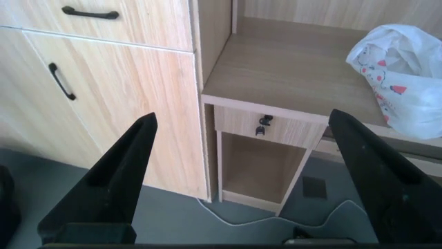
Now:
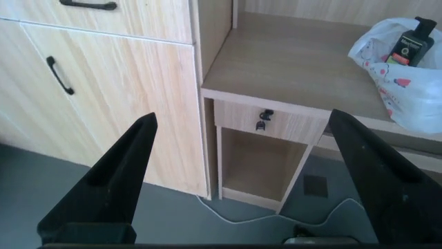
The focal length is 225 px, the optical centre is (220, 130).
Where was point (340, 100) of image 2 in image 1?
[338, 106]
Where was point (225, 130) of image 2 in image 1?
[225, 134]
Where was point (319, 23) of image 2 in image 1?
[317, 29]
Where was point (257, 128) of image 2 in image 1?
[257, 133]
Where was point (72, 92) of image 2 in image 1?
[73, 97]
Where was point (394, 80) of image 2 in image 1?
[390, 87]
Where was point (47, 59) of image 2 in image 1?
[50, 65]
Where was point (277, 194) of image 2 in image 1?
[276, 196]
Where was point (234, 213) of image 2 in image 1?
[234, 215]
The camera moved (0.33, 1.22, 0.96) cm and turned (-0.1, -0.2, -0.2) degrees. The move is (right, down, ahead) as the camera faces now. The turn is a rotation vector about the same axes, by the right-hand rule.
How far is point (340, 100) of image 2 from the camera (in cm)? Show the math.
In image 1: (338, 106)
Lens distortion: small
Corrected for the turn = (338, 106) rotated by (0.1, 0.2, 0.2) degrees = (339, 106)
Disparity in y = 106 − 100 = 6 px, too small to triangulate
Depth ≈ 53.1 cm
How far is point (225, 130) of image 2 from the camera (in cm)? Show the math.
In image 1: (225, 134)
Lens distortion: small
Corrected for the turn = (225, 134) rotated by (0.1, 0.2, 0.2) degrees = (226, 134)
Disparity in y = 134 − 130 = 4 px, too small to triangulate
Depth ≈ 77.3 cm
